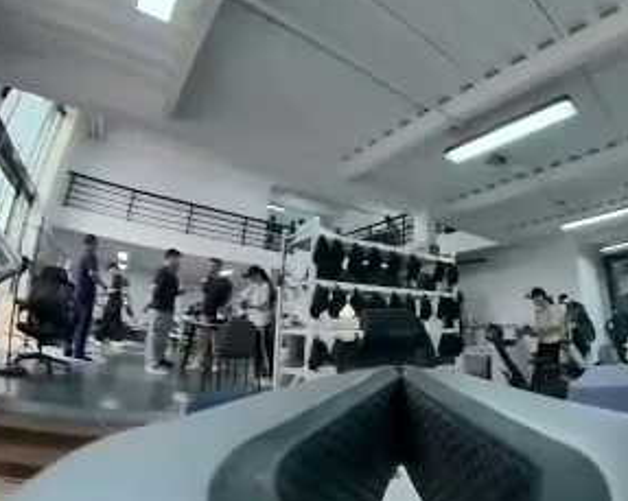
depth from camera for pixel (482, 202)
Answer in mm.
4002 mm from the camera.

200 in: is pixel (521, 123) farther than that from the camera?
Nope.

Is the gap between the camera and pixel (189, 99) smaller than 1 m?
Nope.

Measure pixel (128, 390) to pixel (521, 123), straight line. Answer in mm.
Roughly 4311 mm in a straight line.

